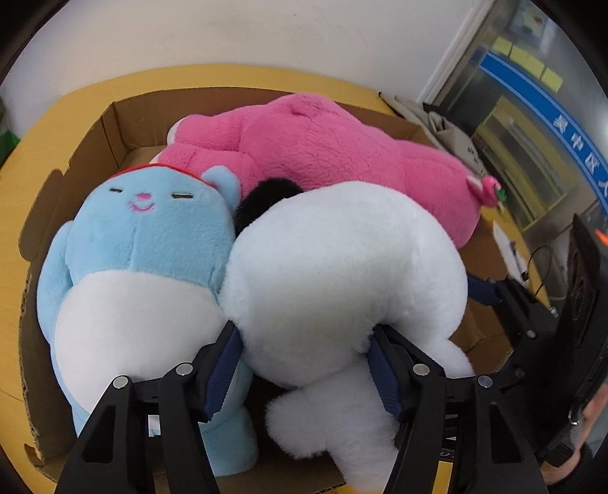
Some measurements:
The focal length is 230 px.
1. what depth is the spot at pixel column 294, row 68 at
Somewhere near 21.6 inches.
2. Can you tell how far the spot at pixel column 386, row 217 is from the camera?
It's 3.7 inches away.
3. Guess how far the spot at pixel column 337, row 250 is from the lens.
About 3.6 inches from the camera.
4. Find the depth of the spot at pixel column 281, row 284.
It's about 3.7 inches away.
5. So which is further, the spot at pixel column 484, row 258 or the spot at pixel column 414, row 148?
The spot at pixel column 484, row 258 is the farther one.
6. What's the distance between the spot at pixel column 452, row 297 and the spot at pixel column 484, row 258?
It comes to 8.0 inches.
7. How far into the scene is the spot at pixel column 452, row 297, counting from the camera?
Somewhere near 3.7 inches.
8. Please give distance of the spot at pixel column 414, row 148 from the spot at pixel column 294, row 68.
The distance is about 24.4 inches.
